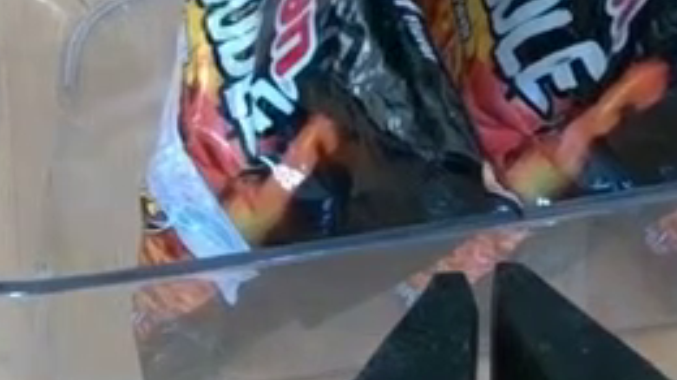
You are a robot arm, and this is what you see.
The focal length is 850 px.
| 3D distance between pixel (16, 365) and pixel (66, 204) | 2 inches |
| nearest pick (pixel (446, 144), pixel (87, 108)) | pixel (446, 144) |
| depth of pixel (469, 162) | 5 inches |
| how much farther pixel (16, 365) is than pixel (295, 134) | 3 inches |
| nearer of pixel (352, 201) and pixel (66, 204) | pixel (352, 201) |
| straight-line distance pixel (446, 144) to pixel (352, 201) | 1 inch |
